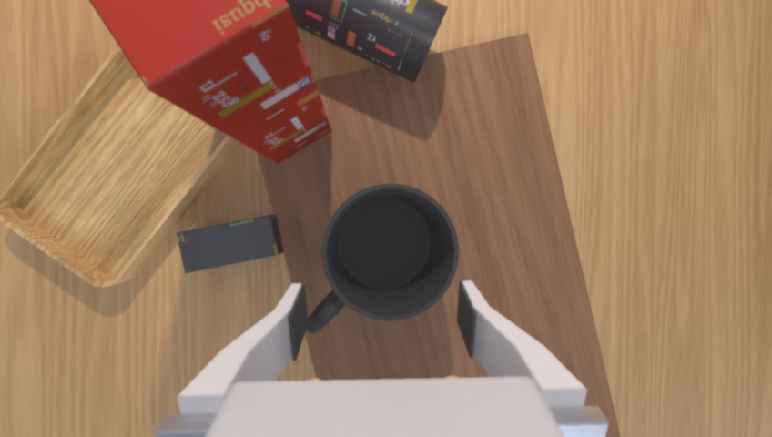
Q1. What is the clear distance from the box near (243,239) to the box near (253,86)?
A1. 4.2 cm

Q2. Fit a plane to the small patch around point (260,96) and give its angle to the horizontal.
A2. 90 degrees

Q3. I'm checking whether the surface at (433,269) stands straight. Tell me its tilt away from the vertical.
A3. 3 degrees

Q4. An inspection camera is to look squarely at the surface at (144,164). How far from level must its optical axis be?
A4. 90 degrees

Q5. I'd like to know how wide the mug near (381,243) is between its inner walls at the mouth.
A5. 8.4 cm

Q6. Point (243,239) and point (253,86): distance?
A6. 15.4 cm

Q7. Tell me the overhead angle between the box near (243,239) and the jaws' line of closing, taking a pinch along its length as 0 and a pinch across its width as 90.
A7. 10 degrees

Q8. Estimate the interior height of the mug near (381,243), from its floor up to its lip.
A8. 6.4 cm

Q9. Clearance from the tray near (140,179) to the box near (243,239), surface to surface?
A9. 1.2 cm

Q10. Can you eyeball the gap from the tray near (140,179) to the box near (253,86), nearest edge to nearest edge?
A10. 0.7 cm

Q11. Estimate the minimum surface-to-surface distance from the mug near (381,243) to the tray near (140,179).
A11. 10.4 cm

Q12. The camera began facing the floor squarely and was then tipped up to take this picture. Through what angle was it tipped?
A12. 4 degrees

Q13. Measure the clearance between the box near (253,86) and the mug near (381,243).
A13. 5.8 cm

